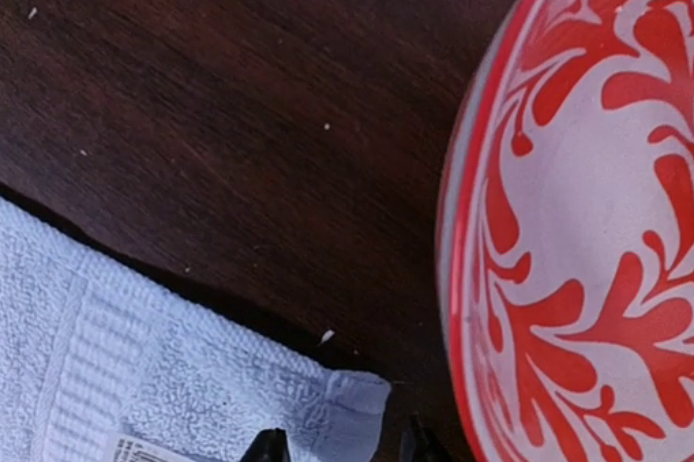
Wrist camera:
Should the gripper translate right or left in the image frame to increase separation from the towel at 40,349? Right.
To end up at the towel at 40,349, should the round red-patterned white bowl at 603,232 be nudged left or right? Left.
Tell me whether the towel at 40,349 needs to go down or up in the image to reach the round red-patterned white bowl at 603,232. Up.
